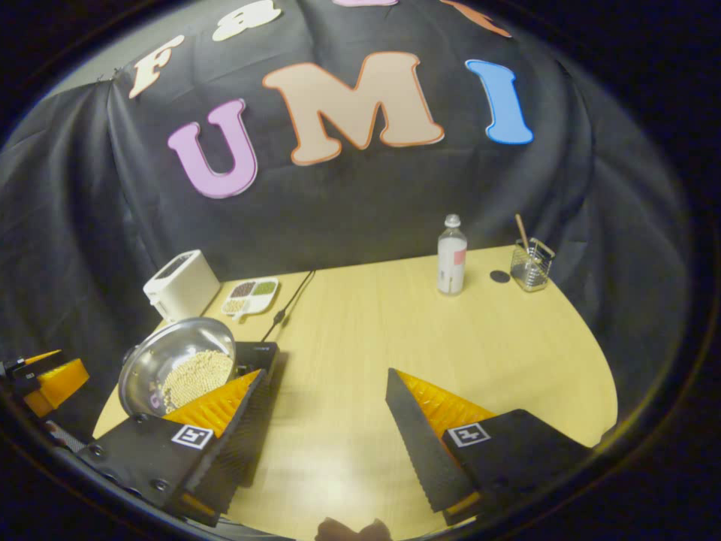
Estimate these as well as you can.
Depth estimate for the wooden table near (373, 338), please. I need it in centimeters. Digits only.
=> 45.3
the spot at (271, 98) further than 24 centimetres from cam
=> Yes.
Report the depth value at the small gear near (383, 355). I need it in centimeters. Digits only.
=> Small gear not found.
